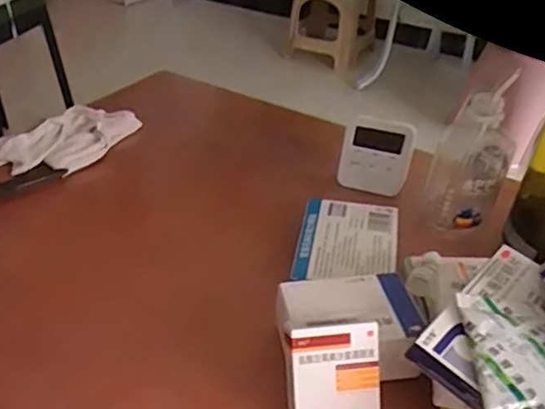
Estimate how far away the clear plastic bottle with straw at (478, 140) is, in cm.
53.4
